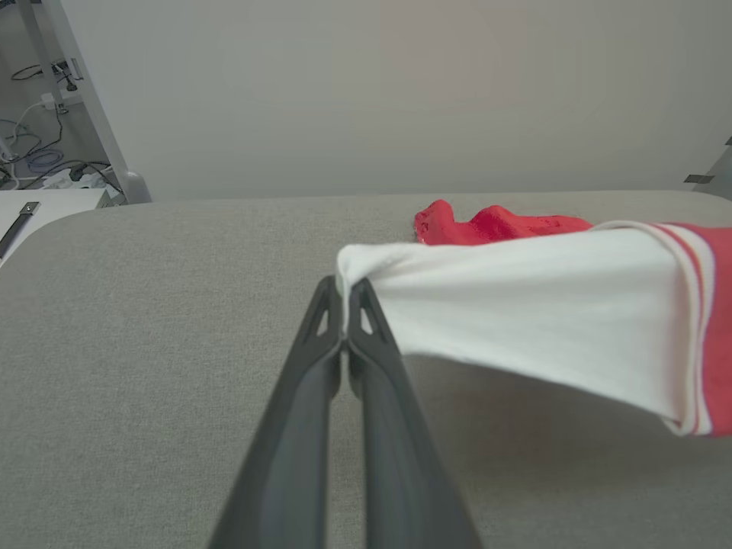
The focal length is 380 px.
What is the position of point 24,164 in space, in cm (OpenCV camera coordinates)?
(-106.7, -34.4, 102.6)

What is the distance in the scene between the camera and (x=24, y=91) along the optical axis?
4.323ft

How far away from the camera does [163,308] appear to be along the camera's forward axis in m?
0.348

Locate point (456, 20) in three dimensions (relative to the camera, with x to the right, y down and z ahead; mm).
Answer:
(130, -367, 532)

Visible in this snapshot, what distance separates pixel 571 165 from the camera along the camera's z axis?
2.460 ft

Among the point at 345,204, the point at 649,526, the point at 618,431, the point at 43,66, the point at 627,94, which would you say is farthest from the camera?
the point at 43,66

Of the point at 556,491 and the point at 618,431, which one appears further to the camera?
the point at 618,431

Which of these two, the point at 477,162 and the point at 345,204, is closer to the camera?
the point at 345,204

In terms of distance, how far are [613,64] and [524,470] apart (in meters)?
0.633

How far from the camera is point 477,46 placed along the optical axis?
56.3 cm

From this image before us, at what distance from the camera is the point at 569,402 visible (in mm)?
338

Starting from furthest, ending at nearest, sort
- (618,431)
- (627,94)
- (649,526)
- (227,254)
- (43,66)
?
(43,66) > (627,94) > (227,254) > (618,431) > (649,526)

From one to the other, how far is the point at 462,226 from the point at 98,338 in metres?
0.404

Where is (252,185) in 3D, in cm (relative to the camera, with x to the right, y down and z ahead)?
(-22.7, -17.8, 72.1)

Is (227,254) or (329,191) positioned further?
(329,191)

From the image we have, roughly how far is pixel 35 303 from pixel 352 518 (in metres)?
0.366

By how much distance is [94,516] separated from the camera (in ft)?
0.786

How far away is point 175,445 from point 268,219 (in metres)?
0.272

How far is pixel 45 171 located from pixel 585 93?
1397mm

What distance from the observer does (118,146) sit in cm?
62.9

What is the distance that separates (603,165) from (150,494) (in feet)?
2.882

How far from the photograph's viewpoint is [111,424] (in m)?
0.277

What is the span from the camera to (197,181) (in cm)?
70.1
